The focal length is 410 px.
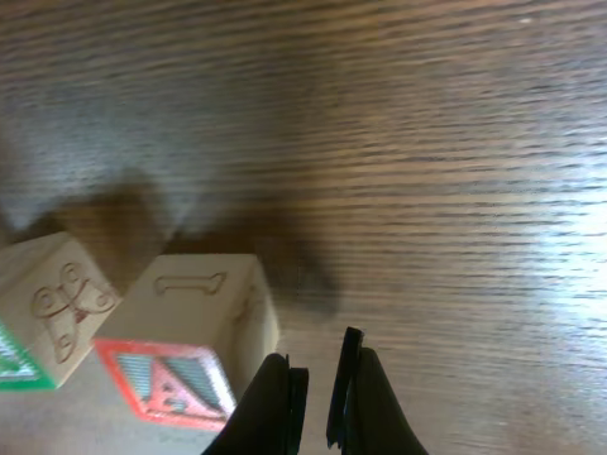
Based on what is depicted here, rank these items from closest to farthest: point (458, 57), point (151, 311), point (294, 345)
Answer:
point (458, 57)
point (151, 311)
point (294, 345)

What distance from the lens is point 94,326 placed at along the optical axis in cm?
11.5

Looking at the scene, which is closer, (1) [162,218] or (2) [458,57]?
(2) [458,57]

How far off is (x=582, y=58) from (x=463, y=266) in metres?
0.046

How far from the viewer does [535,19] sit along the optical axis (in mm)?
65

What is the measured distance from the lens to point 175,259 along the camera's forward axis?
10.7 centimetres

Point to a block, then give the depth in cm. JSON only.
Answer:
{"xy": [190, 341], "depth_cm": 8.2}

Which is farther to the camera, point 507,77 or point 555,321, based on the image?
point 555,321

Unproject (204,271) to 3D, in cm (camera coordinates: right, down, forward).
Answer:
(-2.5, 1.1, 10.1)

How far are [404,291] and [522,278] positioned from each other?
0.026m

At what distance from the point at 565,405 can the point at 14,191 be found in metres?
0.160

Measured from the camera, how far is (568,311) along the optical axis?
3.68 inches

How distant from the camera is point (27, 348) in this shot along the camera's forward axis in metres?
0.097

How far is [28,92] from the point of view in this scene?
93 mm

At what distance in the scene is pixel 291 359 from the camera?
12.4 centimetres

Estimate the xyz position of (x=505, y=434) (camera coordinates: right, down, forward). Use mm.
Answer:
(59, 61, 121)

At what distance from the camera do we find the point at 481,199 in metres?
0.083

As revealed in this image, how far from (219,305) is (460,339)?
2.42 inches
